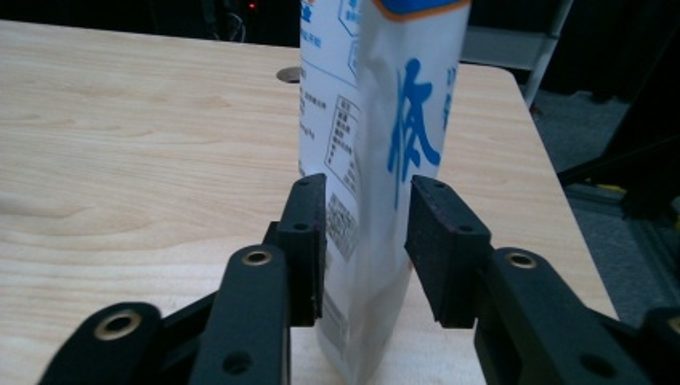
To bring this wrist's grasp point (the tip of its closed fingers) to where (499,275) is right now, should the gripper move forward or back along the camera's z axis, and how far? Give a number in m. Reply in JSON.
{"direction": "back", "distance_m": 0.046}

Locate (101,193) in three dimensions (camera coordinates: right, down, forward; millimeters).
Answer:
(-168, 1, 245)

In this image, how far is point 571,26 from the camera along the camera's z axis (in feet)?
4.761

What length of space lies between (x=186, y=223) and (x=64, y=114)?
21.2 cm

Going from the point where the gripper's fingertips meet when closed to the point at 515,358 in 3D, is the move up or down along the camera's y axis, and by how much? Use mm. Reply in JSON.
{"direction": "down", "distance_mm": 24}

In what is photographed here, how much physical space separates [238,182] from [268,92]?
0.149m

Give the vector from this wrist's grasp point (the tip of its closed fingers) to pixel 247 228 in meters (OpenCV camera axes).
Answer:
(-0.067, 0.017, 0.110)

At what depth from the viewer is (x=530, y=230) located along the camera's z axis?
0.225m

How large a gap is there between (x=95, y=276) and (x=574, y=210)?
1340mm

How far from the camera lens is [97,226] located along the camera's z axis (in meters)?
0.221

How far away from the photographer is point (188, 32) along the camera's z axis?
4.718ft

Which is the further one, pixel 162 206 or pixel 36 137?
pixel 36 137

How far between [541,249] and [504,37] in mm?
1460

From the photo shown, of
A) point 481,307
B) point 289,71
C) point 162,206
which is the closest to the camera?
point 481,307

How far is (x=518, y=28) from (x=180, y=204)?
1548 millimetres

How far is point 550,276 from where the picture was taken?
0.065 meters

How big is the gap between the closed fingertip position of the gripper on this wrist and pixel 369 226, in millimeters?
9

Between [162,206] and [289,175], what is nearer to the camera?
[162,206]

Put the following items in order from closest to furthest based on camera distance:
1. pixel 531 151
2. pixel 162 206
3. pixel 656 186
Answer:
pixel 162 206
pixel 531 151
pixel 656 186

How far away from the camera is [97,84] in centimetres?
37.7

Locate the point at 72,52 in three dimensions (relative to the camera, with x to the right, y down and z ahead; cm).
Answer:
(-34.1, -18.0, 44.3)

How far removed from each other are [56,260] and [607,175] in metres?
1.411

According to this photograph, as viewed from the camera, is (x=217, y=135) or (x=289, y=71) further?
(x=289, y=71)

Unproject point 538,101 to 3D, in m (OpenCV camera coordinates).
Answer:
(0.985, -0.448, 1.718)

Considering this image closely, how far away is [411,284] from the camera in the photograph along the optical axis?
7.59 inches

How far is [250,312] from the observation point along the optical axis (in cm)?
5.6

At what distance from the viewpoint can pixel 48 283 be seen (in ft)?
0.621
